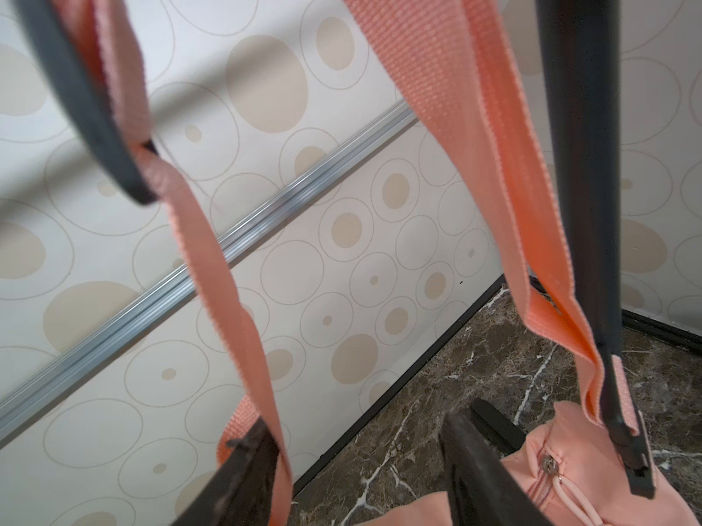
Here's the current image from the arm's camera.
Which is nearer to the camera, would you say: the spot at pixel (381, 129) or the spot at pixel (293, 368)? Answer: the spot at pixel (381, 129)
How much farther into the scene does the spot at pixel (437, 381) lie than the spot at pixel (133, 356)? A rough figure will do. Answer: 16 cm
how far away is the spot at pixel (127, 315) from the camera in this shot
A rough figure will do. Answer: 36 cm
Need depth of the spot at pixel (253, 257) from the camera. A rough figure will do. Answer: 44 cm
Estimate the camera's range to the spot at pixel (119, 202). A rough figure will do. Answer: 35 cm
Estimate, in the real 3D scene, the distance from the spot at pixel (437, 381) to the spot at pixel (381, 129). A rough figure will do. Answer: 44 cm
